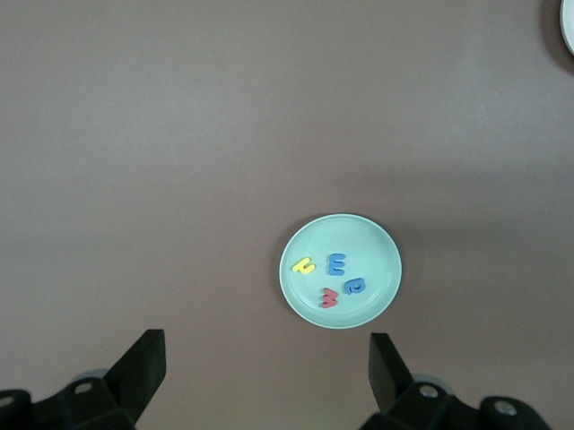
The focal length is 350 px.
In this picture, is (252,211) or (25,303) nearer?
(252,211)

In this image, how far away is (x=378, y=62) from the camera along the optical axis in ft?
1.73

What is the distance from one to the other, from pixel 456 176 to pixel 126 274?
57.9 centimetres

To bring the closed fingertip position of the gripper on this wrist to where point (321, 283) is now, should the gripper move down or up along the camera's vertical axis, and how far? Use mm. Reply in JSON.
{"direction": "down", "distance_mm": 48}

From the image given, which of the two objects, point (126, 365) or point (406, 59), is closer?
point (126, 365)

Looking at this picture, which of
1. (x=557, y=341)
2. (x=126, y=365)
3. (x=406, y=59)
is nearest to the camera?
(x=126, y=365)

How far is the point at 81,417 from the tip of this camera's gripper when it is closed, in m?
0.09

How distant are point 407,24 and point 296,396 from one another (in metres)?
0.66

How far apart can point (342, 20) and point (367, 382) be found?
2.019 ft

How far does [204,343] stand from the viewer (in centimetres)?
62.7

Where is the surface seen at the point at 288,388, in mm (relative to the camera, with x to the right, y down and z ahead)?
(-3, 316, 644)

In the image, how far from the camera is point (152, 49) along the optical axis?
0.52m

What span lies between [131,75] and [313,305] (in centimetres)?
47.3

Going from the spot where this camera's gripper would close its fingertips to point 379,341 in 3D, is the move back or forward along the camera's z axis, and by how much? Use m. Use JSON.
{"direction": "back", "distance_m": 0.026}

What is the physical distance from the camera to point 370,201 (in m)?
0.57

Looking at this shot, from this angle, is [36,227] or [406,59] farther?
[36,227]

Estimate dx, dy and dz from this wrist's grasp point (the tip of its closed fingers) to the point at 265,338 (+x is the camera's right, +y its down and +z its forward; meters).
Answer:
(-0.033, 0.152, 0.459)

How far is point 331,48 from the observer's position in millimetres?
522

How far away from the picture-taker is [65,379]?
64.4 cm

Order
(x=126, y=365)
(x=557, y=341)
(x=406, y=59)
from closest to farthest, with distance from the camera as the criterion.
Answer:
(x=126, y=365) → (x=406, y=59) → (x=557, y=341)

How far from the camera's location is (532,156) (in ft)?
1.82

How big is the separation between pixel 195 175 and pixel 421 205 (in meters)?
0.37

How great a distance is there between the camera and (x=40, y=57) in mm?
527

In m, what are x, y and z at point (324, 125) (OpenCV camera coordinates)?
(0.054, -0.146, 0.546)

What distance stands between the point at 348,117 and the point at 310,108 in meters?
0.06

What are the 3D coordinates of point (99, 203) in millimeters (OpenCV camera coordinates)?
(-317, -25, 574)

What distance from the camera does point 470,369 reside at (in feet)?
2.08
